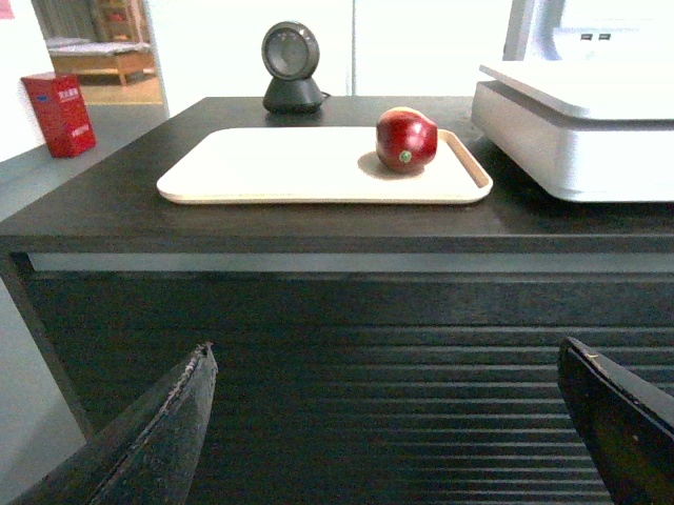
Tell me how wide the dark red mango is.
6.0 cm.
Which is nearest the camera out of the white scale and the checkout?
The white scale.
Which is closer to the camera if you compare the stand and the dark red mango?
The dark red mango.
